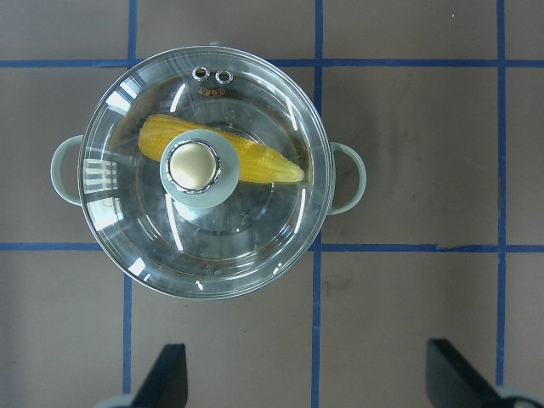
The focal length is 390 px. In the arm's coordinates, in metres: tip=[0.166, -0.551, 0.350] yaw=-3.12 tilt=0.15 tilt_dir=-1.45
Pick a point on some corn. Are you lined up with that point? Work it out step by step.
Corn: pixel (263, 166)
Spot straight below the gripper: (288, 264)
Error right in the picture ~ -0.027 m
Error up in the picture ~ 0.114 m
Picture right, in the arm's axes = (cos(yaw), sin(yaw)) = (cos(-3.12), sin(-3.12)) = (-1.000, -0.022)
Picture up, in the arm's axes = (-sin(yaw), cos(yaw)) = (0.022, -1.000)
Move = error right * picture right + error up * picture up = -0.027 * (-1.000, -0.022) + 0.114 * (0.022, -1.000) = (0.030, -0.113) m
Goal = tip + move = (0.166, -0.551) + (0.030, -0.113) = (0.196, -0.664) m
Length of the move = sqrt(0.030**2 + (-0.113)**2) = 0.117 m
Lined up (within 0.02 m)? 0.117 >= 0.02, so no
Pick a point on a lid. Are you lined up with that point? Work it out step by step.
Lid: pixel (206, 174)
Spot straight below the gripper: (288, 264)
Error right in the picture ~ -0.067 m
Error up in the picture ~ 0.091 m
Picture right, in the arm's axes = (cos(yaw), sin(yaw)) = (cos(-3.12), sin(-3.12)) = (-1.000, -0.022)
Picture up, in the arm's axes = (-sin(yaw), cos(yaw)) = (0.022, -1.000)
Move = error right * picture right + error up * picture up = -0.067 * (-1.000, -0.022) + 0.091 * (0.022, -1.000) = (0.069, -0.090) m
Goal = tip + move = (0.166, -0.551) + (0.069, -0.090) = (0.235, -0.641) m
Length of the move = sqrt(0.069**2 + (-0.090)**2) = 0.113 m
Lined up (within 0.02 m)? 0.113 >= 0.02, so no
